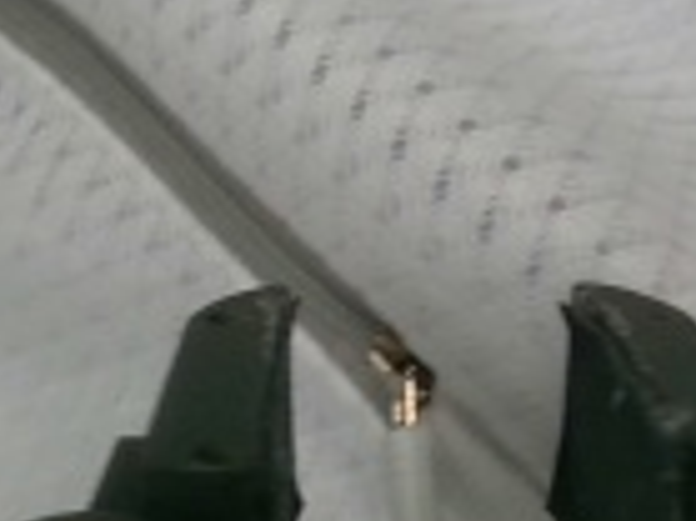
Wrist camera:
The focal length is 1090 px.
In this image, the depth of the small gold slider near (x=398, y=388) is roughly 11.9 centimeters.
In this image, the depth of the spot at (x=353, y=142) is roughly 12.2 centimeters.
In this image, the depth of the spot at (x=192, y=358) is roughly 8.8 centimeters.
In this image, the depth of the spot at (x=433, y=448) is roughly 11.5 centimeters.
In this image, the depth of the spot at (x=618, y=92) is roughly 15.1 centimeters.
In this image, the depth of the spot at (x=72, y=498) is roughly 13.7 centimeters.
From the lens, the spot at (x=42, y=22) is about 16.8 centimeters away.
